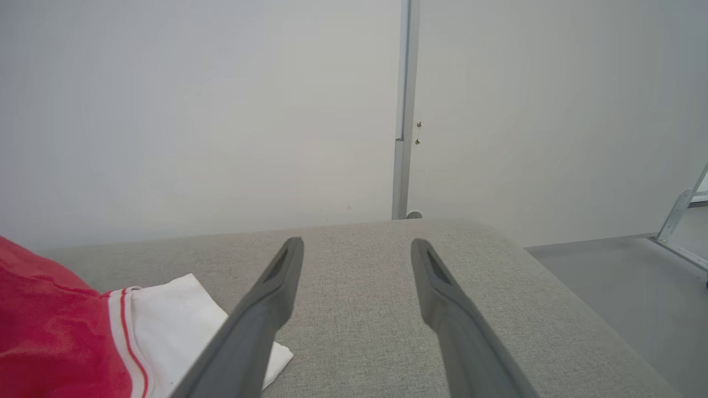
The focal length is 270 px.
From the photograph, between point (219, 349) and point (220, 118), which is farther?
point (220, 118)

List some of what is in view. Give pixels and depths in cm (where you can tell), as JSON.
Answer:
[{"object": "pale wall", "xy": [220, 110], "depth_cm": 49.9}, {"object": "garment", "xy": [50, 326]}, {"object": "vertical metal strip", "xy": [402, 110], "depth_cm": 60.8}]

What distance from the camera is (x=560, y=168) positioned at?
30.01 inches

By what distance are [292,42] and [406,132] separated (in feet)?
0.978

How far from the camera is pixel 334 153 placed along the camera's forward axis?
57.2 cm

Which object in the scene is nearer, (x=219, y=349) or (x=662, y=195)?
(x=219, y=349)

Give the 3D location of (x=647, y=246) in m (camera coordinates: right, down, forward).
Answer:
(1.230, 0.200, 1.102)

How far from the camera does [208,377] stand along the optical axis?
0.203ft

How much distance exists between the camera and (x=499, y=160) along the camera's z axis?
2.345ft

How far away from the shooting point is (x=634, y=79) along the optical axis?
693 millimetres

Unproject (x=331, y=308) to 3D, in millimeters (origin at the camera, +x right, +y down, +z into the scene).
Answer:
(-23, 113, 284)

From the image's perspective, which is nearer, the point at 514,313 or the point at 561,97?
the point at 514,313

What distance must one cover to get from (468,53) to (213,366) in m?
0.690

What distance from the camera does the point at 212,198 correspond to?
1.827 feet

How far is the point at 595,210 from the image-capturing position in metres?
0.859

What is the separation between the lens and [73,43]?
0.411 m

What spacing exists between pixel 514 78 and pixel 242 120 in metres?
0.606

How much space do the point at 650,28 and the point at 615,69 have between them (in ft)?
0.426
